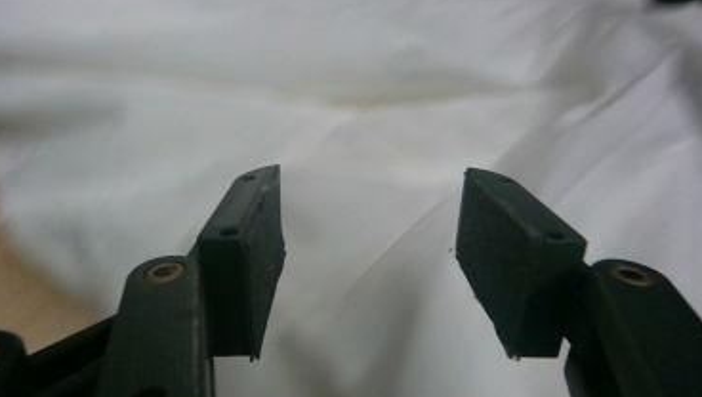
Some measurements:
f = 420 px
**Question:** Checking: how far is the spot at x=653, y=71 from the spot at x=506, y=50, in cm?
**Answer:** 11.3 centimeters

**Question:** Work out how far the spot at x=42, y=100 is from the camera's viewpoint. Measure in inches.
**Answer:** 9.0 inches

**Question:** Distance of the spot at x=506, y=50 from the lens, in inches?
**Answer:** 12.0 inches

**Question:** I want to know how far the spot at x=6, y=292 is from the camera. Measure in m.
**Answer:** 0.166 meters

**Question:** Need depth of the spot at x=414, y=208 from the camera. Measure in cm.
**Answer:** 21.3 centimeters

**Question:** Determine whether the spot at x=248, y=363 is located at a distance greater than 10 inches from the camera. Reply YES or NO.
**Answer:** NO

